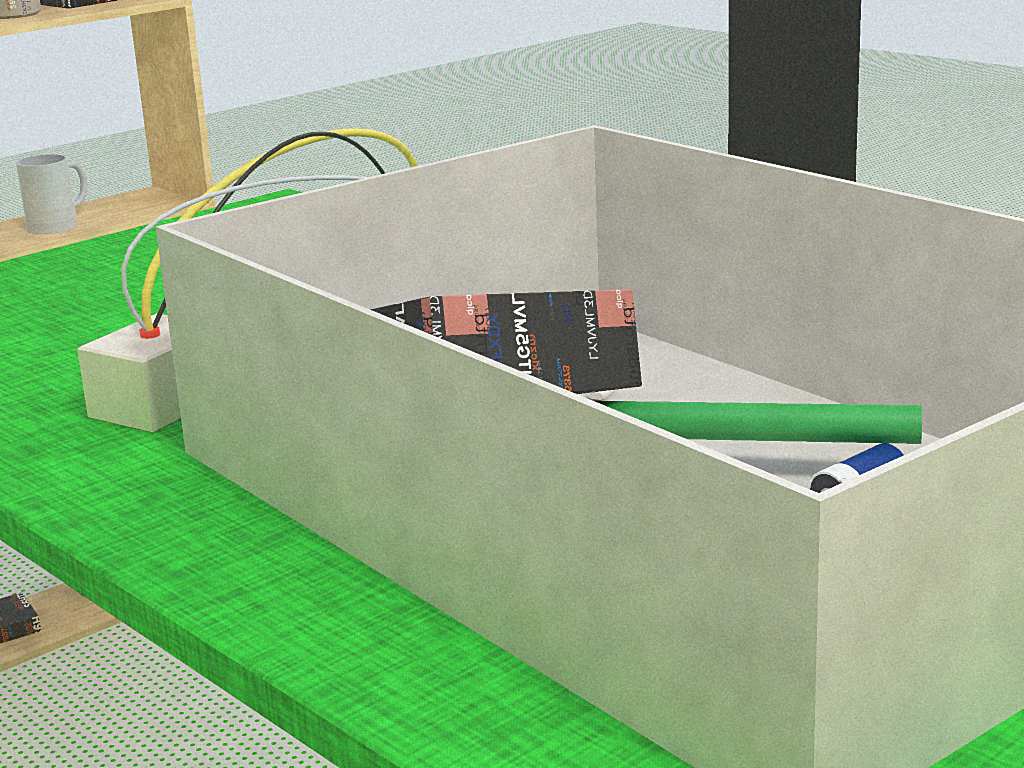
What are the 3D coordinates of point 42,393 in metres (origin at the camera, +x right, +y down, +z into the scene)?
(-0.376, 0.008, 1.304)

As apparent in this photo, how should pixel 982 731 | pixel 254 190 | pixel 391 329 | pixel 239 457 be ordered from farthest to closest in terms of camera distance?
pixel 254 190 → pixel 239 457 → pixel 391 329 → pixel 982 731

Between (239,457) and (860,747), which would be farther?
(239,457)

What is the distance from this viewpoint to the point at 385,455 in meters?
0.95

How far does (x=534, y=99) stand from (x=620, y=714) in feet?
16.77

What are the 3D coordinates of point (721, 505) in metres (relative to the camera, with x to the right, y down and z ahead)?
(0.093, 0.054, 0.724)

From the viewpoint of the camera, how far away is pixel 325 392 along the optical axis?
3.239ft

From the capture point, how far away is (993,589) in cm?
77.7

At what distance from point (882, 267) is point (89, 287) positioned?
2.591 ft

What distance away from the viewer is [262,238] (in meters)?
1.17

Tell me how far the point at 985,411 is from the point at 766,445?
0.15m

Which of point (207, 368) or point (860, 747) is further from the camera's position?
point (207, 368)

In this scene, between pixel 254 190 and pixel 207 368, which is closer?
pixel 207 368

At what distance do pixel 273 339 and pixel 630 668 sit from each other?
342 millimetres

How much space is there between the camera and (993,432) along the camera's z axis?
741mm

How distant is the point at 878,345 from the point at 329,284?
403mm

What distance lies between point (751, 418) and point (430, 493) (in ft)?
0.82

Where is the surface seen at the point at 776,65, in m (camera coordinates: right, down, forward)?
(0.539, -0.650, 3.317)

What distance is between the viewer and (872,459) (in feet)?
3.38

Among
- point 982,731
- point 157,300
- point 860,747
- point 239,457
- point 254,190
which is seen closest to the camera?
point 860,747

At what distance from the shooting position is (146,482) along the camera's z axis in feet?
3.72

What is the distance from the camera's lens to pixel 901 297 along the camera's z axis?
1.13 metres

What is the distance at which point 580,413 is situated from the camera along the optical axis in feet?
2.59
